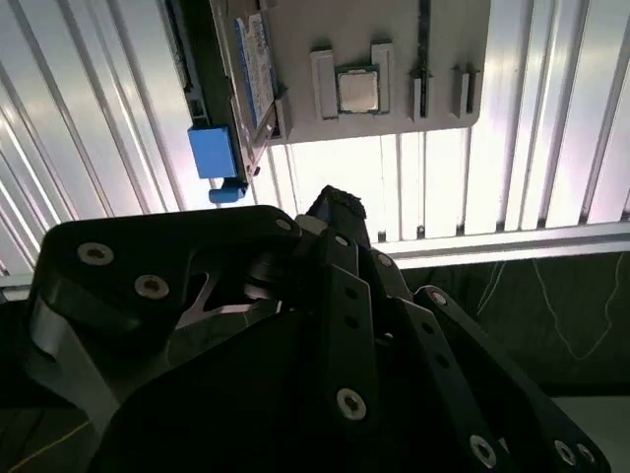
Let's figure out how wide the small square silver processor chip seen at (357, 84) is.
A) 46 millimeters
B) 31 millimeters
C) 69 millimeters
-> B)
Give me the range from the camera to the small square silver processor chip seen at (357, 84).
A) 784 millimeters
B) 314 millimeters
C) 198 millimeters
D) 496 millimeters
-> B)
